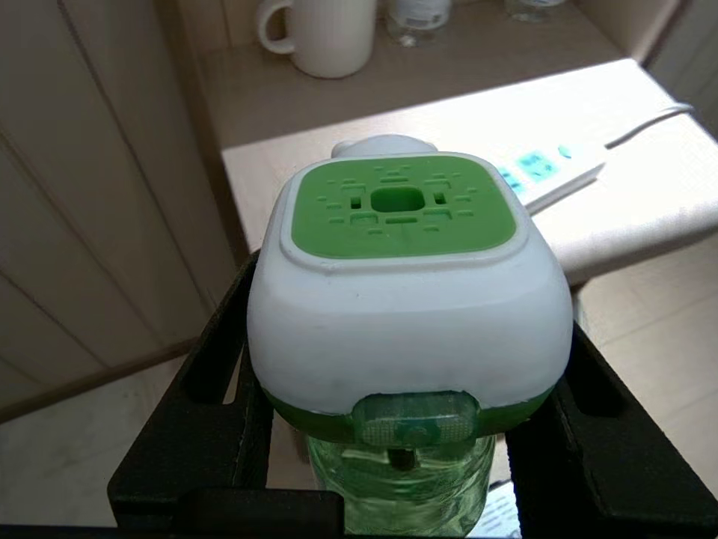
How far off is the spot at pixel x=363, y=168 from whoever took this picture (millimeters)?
102 millimeters
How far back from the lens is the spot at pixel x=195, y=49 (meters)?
0.508 meters
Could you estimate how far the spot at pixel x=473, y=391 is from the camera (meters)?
0.078 meters
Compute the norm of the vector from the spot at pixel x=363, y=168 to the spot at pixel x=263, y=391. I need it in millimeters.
49 millimeters
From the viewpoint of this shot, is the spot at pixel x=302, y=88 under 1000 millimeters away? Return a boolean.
True
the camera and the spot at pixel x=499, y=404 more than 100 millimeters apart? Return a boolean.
False
